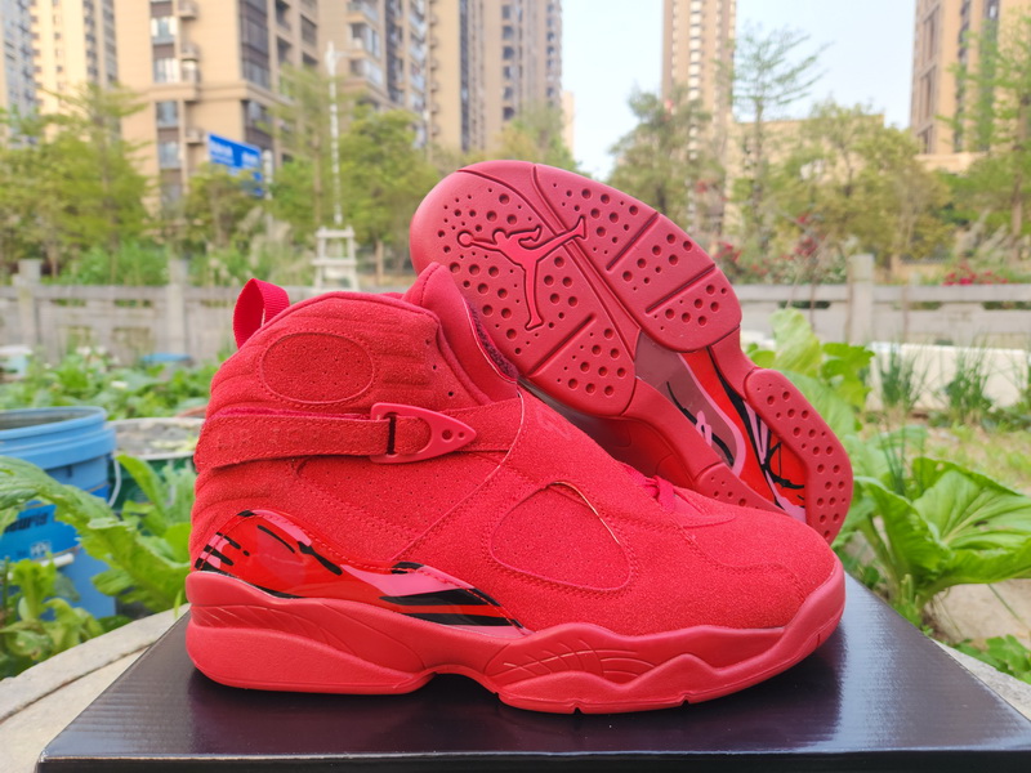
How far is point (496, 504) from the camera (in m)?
0.251
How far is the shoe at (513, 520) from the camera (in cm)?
30.5
